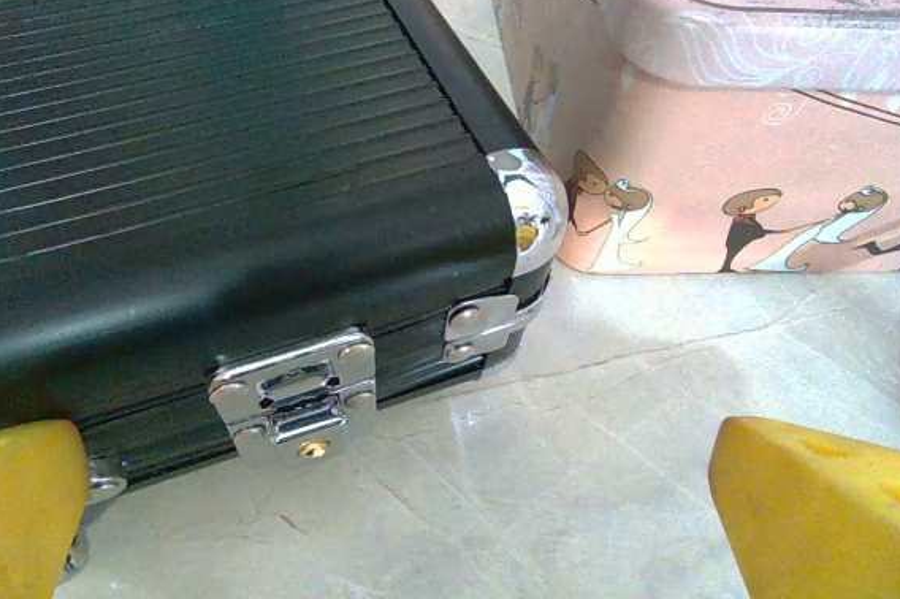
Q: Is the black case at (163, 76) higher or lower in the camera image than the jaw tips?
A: In the camera image, the black case at (163, 76) appears higher than the jaw tips.
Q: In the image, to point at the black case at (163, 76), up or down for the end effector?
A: Looks like up.
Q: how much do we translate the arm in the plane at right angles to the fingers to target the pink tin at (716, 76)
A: Go 0.061 m to the right and 0.045 m up.
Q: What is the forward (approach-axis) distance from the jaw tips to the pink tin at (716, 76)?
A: That'd be 0.050 m.
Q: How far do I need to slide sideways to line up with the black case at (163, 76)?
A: 0.043 m to the left.
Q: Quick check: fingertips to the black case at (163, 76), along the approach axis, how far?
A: Estimated 0.049 m.
